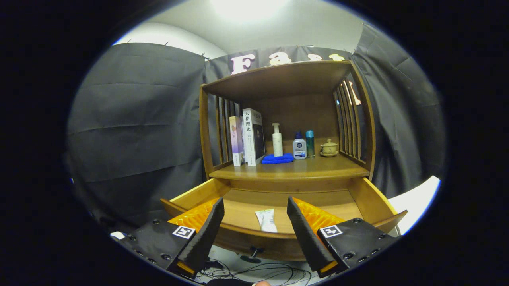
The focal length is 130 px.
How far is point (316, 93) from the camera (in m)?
0.571
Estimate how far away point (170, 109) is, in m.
0.795
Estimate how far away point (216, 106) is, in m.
0.505
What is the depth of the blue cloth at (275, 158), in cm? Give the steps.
Real size ≈ 12.5 cm
Edges: (263, 159), (293, 157)
Size in the image = sqrt((293 - 263)^2 + (159 - 157)^2) = 30 px
Distance from the camera = focal length * real size / size in the image = 130 * 12.5 / 30 = 54.2 cm
